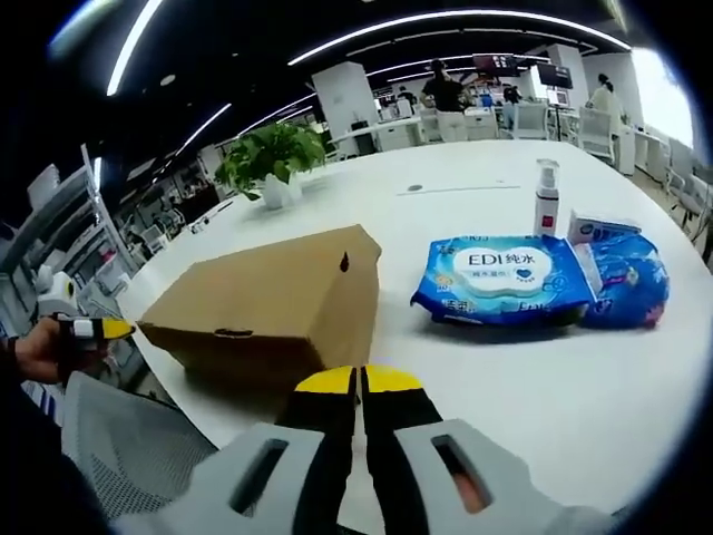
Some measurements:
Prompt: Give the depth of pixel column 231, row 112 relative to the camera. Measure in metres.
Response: 4.166

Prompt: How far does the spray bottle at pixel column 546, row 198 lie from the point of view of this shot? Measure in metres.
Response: 0.195

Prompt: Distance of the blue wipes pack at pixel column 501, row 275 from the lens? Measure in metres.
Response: 0.193

